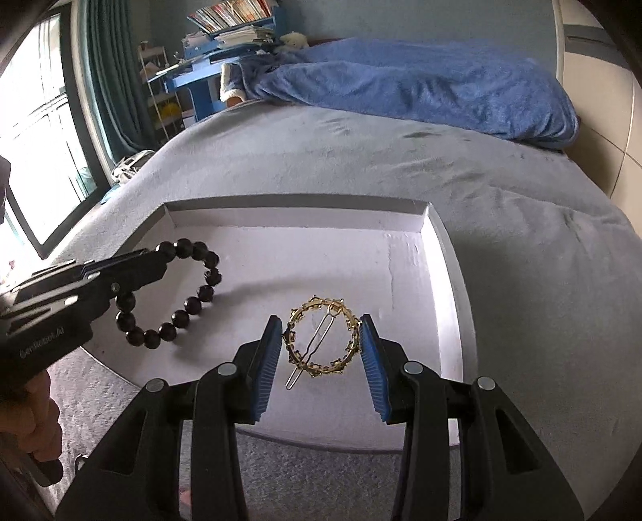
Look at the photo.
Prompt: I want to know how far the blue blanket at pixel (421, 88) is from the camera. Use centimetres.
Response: The blue blanket at pixel (421, 88) is at a depth of 61.6 centimetres.

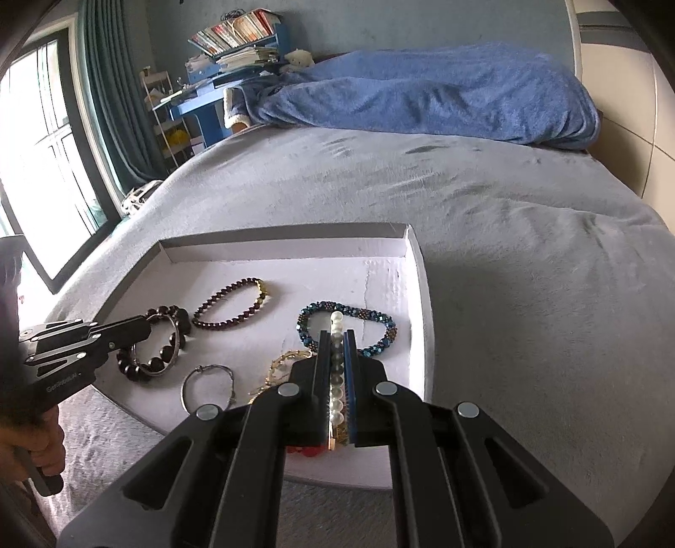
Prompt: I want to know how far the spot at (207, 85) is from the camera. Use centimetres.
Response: The spot at (207, 85) is at a depth of 105.9 centimetres.

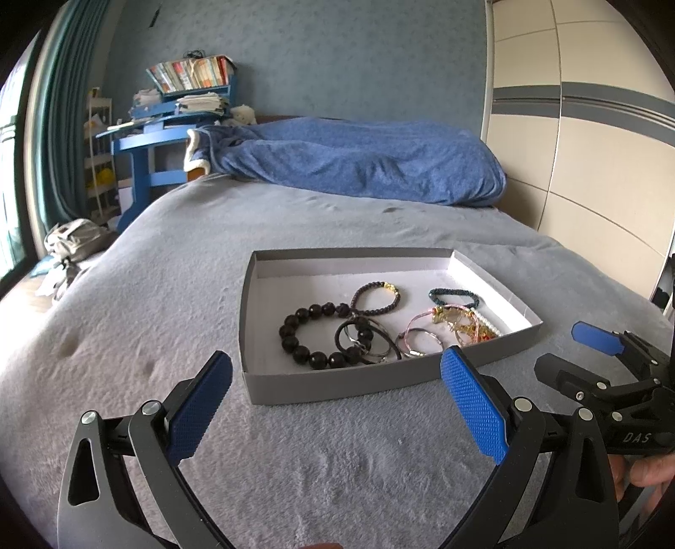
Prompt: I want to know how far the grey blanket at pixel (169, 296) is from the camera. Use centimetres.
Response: The grey blanket at pixel (169, 296) is at a depth of 25.5 centimetres.

